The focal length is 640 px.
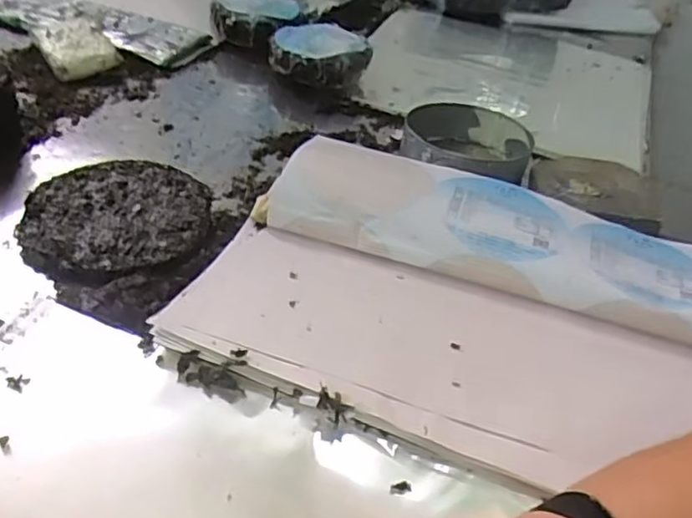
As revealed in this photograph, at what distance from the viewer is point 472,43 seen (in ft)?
4.536

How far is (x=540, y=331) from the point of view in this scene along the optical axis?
2.062ft

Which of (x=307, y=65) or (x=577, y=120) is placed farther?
(x=577, y=120)

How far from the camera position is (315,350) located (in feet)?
1.829

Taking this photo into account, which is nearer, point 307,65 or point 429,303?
point 429,303

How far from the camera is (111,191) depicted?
737 millimetres

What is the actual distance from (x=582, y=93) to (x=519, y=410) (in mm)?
985

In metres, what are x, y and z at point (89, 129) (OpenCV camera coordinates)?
(-0.351, -0.178, 0.878)

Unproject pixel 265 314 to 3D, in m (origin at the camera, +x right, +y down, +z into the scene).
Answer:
(-0.074, 0.051, 0.587)

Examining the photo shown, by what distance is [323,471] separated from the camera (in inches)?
19.47

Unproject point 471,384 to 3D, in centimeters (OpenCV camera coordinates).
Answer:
(10.9, 10.9, 55.2)

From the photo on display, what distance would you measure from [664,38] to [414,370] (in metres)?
1.680

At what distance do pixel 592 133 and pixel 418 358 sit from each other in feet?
3.399

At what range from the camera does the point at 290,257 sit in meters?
0.668

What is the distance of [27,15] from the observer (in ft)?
3.658

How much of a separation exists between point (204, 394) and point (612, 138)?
1.212 meters

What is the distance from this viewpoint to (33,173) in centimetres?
79.3

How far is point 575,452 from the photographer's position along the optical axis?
1.675 ft

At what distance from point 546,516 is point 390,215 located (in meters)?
0.409

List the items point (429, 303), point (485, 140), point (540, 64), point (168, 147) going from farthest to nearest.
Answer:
point (540, 64) → point (485, 140) → point (168, 147) → point (429, 303)

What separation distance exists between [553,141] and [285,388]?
43.43 inches

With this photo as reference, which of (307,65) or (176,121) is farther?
(307,65)

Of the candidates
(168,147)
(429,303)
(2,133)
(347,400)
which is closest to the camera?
(347,400)
